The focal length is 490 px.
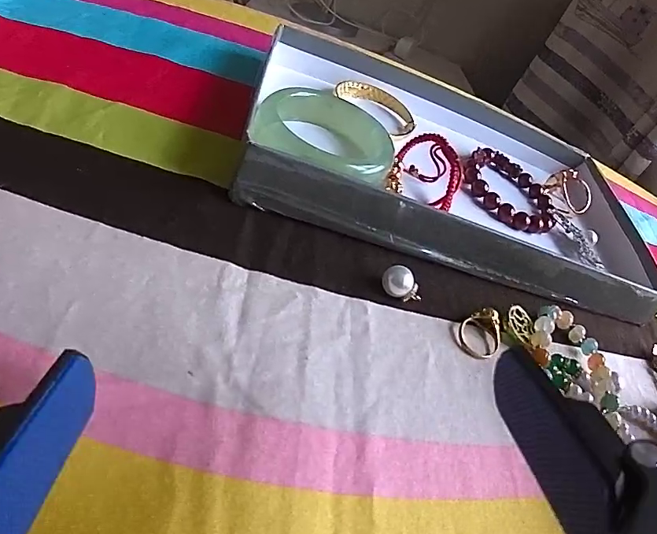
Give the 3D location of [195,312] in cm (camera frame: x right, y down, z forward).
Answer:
(-4.6, 1.6, 16.5)

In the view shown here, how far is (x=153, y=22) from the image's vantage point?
31.1 cm

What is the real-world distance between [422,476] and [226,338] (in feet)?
0.274

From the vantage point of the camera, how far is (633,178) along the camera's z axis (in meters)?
0.632

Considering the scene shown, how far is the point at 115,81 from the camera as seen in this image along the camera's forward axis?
24.1cm

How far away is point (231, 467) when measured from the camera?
0.438 feet

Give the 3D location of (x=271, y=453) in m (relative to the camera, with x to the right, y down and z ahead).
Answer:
(-0.017, 0.058, 0.142)

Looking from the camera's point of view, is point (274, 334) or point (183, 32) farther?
point (183, 32)

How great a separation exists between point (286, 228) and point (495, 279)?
4.42 inches

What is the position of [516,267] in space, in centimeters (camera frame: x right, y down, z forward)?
(9.6, 0.2, 23.5)

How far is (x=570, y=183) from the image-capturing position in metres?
0.378

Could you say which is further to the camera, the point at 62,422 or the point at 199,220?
the point at 199,220

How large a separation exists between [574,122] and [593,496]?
0.882 meters

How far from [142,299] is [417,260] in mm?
130

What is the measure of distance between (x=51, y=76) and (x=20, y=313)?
0.159m

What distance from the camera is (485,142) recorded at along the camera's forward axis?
36.4cm

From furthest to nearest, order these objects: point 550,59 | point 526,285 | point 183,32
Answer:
point 550,59 > point 183,32 > point 526,285

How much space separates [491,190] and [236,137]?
0.577 ft

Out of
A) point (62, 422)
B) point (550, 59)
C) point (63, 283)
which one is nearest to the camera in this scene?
point (62, 422)

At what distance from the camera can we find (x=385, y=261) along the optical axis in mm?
223

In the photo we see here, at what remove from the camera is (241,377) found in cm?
15.6

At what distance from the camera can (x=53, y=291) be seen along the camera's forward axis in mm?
146

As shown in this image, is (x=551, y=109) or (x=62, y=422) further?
(x=551, y=109)
